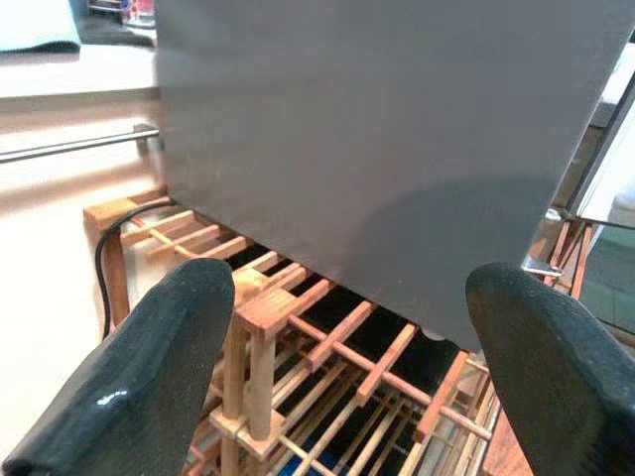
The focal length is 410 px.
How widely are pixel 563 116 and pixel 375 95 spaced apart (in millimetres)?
127

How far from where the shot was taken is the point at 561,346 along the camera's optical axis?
6.6 cm

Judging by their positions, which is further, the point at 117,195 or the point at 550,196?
the point at 117,195

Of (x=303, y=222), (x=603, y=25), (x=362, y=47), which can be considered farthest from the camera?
(x=303, y=222)

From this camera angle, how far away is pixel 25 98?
37.3 centimetres

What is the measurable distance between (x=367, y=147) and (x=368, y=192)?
0.127 feet

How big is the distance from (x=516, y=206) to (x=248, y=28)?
261 millimetres

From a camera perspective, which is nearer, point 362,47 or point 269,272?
point 362,47

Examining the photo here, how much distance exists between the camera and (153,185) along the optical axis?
1.712 ft

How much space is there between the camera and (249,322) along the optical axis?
348 millimetres

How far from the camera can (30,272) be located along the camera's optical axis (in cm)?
44.2

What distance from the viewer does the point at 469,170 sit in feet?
0.945

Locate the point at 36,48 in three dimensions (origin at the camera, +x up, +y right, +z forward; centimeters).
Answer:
(17.2, -25.4, 36.0)

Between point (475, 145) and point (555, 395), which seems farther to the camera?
point (475, 145)

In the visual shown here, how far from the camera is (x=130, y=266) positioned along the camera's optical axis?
517 millimetres

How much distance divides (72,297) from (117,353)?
1.691ft

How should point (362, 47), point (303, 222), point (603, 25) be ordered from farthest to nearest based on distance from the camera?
point (303, 222)
point (362, 47)
point (603, 25)

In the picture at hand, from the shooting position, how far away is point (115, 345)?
6.2cm

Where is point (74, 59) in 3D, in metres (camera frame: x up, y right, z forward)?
(0.175, -0.237, 0.388)

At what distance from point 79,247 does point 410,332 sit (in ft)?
1.282

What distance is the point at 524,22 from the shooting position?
236 mm

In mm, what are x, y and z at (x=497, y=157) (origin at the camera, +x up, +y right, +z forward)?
(57, 121, 275)

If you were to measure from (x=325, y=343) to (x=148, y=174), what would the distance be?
33.3cm
